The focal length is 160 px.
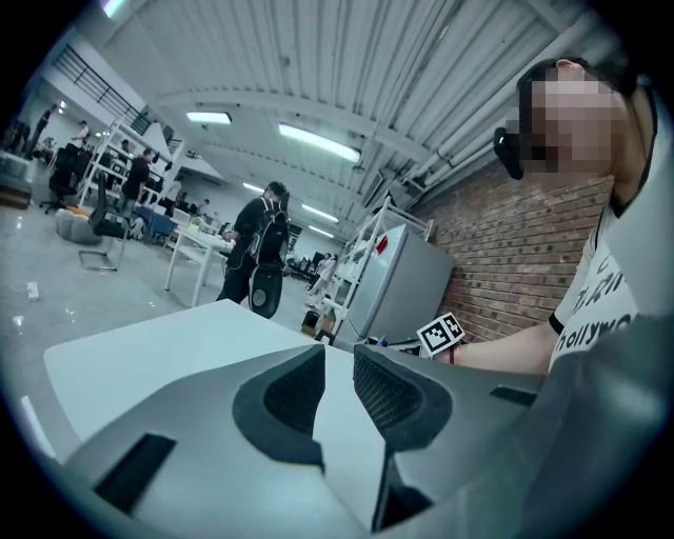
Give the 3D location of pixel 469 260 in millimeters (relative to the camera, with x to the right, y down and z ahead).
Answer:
(1052, -50, 1075)

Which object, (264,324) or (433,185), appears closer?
(264,324)

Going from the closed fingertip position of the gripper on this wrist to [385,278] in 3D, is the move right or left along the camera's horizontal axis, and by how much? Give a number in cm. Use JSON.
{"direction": "right", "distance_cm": 31.7}

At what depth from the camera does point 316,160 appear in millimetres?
2908

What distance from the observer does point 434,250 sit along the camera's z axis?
1.116 m

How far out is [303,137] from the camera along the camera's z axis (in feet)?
5.960

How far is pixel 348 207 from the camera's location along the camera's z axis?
3997 mm

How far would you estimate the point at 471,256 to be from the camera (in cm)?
106.2

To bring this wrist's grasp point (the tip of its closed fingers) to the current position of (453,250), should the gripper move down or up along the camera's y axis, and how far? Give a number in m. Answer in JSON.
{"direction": "up", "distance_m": 0.211}

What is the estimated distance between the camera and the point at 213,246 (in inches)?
56.22

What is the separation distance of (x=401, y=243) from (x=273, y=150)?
11.815 feet

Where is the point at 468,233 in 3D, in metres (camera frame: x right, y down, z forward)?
(1.147, -0.299, 1.170)

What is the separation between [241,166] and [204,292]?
3818 millimetres

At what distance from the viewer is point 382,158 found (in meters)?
2.205

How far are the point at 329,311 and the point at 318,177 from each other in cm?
305.5

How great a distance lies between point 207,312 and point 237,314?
11.0cm

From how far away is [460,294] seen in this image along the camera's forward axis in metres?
1.041

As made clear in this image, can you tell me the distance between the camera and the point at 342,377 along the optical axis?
45.0 cm

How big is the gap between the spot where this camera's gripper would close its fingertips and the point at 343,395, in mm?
397

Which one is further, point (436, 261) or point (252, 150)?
point (252, 150)

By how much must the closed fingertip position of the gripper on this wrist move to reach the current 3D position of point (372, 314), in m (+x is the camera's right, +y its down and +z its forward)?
(0.221, 0.273, 0.941)

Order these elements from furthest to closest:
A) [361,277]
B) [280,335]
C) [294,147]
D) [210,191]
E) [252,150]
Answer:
[210,191] > [252,150] > [294,147] > [361,277] > [280,335]

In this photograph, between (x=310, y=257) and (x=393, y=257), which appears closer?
(x=393, y=257)

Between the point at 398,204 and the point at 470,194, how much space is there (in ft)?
4.723

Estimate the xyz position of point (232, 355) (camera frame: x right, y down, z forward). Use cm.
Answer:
(-26.0, 21.7, 31.6)

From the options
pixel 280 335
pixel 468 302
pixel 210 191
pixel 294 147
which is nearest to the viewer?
pixel 280 335

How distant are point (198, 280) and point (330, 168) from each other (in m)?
3.088
